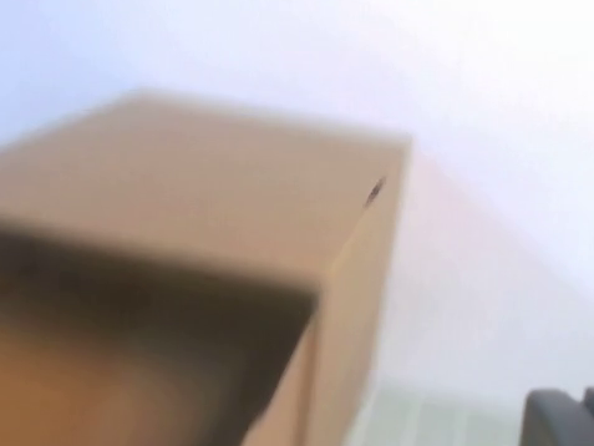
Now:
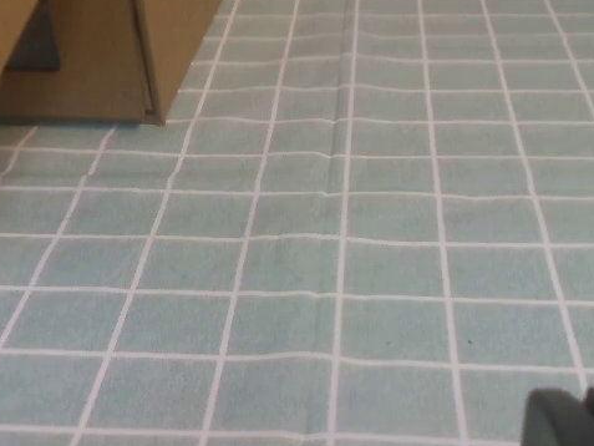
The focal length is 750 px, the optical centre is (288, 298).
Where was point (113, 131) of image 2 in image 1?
out of view
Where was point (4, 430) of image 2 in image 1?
out of view
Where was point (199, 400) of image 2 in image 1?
out of view
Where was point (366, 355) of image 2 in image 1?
out of view
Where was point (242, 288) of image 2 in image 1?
out of view
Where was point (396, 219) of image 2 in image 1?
out of view
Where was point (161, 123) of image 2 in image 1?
out of view
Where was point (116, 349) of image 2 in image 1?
out of view
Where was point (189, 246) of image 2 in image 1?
out of view
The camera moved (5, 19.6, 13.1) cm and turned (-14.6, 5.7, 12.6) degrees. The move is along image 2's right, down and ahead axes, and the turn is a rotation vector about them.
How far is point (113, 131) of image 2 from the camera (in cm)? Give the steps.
Same point in image 1: out of view, so can't triangulate
Estimated depth ≈ 46.3 cm
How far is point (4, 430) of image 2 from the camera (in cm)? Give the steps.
Same point in image 1: out of view, so can't triangulate
Estimated depth ≈ 29.4 cm
